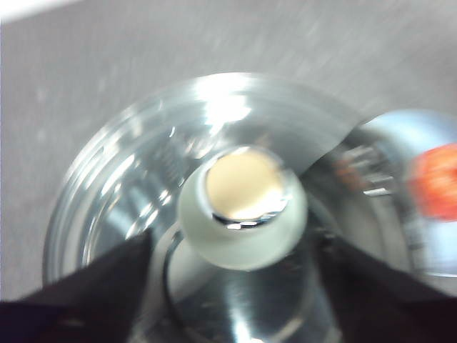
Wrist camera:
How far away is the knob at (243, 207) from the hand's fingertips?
39 mm
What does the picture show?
A blurry close-up shows a shiny round metallic object with a pale green knob-like piece on top, dark gripper fingers at the bottom, and something blue and orange-red at the right, all on a grey surface.
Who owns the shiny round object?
The photo can't tell me that.
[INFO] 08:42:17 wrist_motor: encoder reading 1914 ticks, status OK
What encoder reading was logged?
The logged encoder reading was 1914 ticks.
